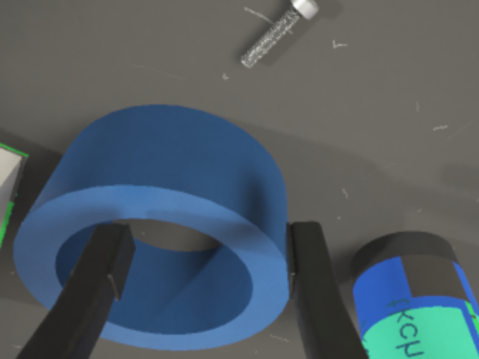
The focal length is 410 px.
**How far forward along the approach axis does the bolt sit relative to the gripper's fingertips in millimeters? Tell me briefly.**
Approx. 48 mm.

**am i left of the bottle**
yes

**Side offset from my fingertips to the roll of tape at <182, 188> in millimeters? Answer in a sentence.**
It's 9 mm left.

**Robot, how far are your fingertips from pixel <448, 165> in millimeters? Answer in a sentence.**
It measures 114 mm.

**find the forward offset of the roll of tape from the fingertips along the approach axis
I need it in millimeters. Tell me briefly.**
11 mm from the fingertips.

